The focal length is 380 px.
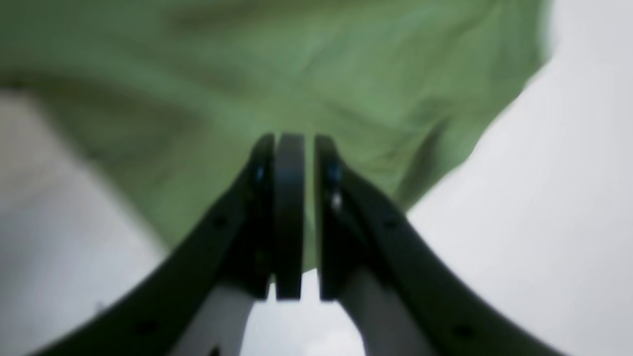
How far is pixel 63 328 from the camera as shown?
0.718 ft

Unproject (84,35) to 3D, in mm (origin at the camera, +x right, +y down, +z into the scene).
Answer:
(-121, -74, 196)

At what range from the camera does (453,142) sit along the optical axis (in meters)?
0.239

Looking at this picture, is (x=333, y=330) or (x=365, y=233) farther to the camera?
(x=333, y=330)

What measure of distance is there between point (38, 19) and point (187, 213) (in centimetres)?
12.5

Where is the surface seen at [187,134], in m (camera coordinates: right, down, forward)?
(-0.073, -0.024, 0.213)

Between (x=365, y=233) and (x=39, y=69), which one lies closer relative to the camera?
(x=365, y=233)

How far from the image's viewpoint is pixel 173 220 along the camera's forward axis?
0.219m

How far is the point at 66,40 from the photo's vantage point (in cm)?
19.5

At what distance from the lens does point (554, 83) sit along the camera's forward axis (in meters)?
0.243

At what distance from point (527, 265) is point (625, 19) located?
165mm

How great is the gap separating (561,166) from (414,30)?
13.2 centimetres

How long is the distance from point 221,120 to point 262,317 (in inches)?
4.92

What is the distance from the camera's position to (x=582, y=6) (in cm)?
23.6

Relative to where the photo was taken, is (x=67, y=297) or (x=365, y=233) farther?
(x=67, y=297)

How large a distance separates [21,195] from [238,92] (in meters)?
0.134

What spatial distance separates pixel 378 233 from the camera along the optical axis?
0.078 metres

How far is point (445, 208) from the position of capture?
24.6 cm

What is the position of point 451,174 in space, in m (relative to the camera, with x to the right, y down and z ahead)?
(0.084, -0.002, 0.242)

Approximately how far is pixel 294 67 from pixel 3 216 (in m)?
0.183

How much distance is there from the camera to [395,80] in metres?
0.227
